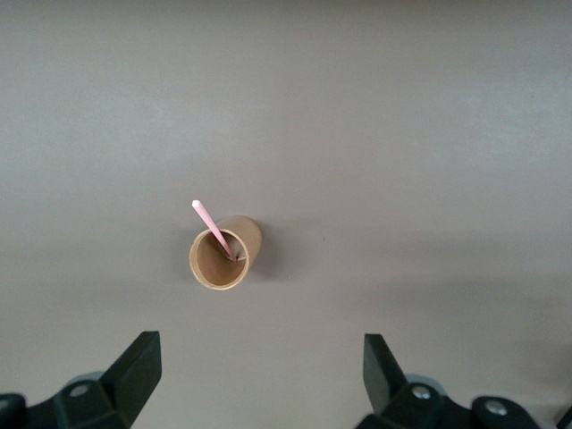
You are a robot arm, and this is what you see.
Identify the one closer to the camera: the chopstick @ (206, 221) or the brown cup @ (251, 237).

The chopstick is closest.

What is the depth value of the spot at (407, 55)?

Roughly 52.1 centimeters from the viewpoint.

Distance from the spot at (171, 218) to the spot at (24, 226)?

roughly 26.4 centimeters

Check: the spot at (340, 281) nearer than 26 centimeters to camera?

no

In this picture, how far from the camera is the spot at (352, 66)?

I'd say 52.7 centimeters.

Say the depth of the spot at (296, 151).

Looks like 55.4 centimeters.

